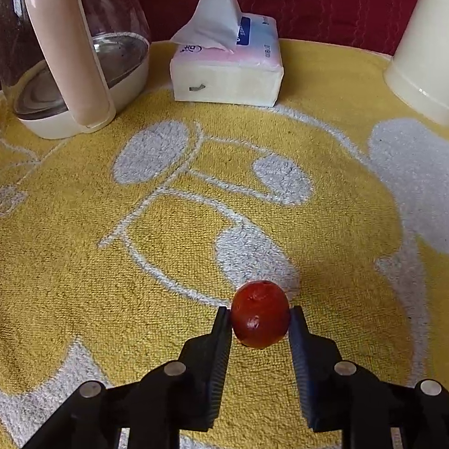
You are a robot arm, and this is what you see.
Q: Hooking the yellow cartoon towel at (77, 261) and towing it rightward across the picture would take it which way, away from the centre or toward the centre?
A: toward the centre
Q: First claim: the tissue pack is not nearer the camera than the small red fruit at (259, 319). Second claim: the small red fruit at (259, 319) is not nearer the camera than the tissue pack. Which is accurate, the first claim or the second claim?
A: the first claim
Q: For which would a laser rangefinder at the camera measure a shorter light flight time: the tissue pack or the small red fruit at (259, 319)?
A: the small red fruit
